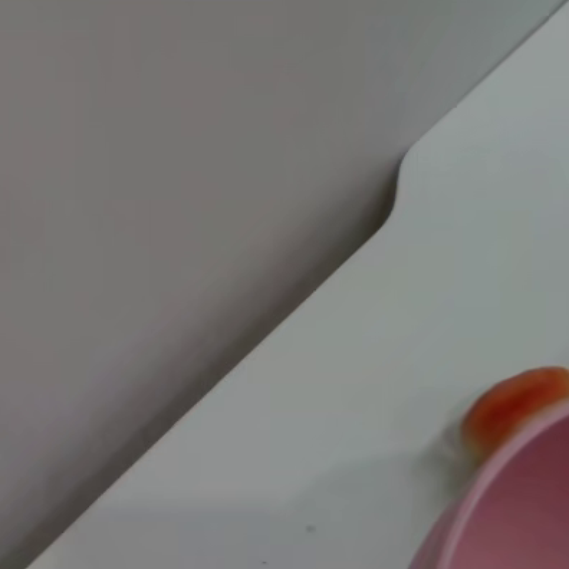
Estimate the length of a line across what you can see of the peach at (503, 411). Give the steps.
Real size ≈ 5.0 cm
Opposite edges: (463, 440), (565, 368)
Size in pixels = √((565 − 463)² + (440 − 368)²) = 125 px
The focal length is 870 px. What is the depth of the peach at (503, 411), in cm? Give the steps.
Depth = focal length × real size / size in pixels = 870 × 5.0 / 125 = 34.8 cm
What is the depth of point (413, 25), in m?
0.420
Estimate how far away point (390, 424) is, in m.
0.389
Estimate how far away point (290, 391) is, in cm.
40.8
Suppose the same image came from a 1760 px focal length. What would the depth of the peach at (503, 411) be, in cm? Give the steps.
Depth = focal length × real size / size in pixels = 1760 × 5.0 / 125 = 70.4 cm
